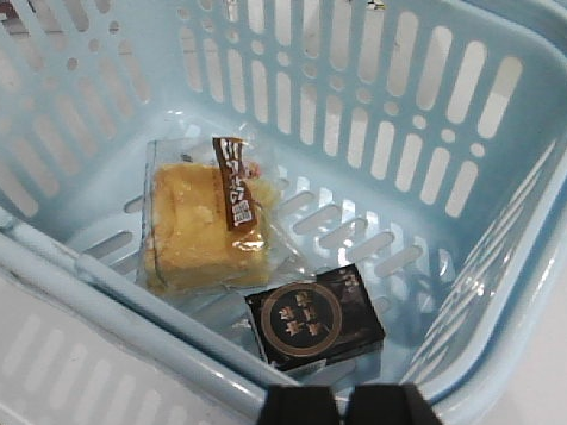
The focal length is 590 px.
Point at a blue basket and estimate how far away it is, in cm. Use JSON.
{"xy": [550, 287], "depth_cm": 19.9}
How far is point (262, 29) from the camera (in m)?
0.360
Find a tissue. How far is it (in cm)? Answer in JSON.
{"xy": [315, 319], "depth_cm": 35.2}
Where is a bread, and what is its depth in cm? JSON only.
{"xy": [203, 227], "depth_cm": 35.7}
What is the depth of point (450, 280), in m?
0.397
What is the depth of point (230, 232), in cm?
35.5
